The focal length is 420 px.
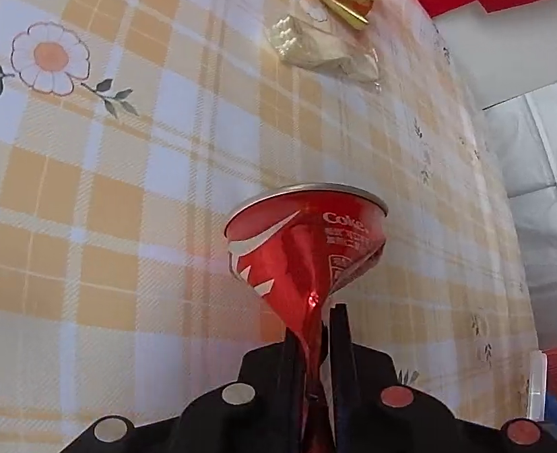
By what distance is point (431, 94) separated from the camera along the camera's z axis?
426 mm

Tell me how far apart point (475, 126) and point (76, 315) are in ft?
1.983

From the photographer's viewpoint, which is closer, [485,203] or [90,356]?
[90,356]

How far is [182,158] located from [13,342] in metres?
0.092

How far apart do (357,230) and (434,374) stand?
193 mm

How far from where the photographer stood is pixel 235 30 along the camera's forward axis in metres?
0.197

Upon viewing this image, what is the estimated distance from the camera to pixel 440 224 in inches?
13.30

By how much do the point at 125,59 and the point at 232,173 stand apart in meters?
0.065

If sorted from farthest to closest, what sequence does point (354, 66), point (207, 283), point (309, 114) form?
point (354, 66) > point (309, 114) > point (207, 283)

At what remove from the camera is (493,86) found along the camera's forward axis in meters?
0.677

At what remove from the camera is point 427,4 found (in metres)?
0.488

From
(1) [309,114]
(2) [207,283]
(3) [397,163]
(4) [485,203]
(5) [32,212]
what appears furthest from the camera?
(4) [485,203]

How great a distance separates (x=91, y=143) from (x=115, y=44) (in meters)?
0.044

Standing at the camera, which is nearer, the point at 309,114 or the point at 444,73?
the point at 309,114

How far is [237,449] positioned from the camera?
70 millimetres

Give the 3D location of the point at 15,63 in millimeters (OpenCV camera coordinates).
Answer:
(-88, -51, 108)

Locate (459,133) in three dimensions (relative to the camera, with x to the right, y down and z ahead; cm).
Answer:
(22.5, -11.6, 47.3)

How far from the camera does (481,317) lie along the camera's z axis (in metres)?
0.367

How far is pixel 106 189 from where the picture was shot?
0.127m

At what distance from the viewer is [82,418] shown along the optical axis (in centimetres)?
10.1

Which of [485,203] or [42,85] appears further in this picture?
[485,203]

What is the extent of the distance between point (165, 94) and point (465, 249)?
324 mm

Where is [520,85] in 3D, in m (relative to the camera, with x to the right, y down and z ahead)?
(0.463, -0.269, 0.668)
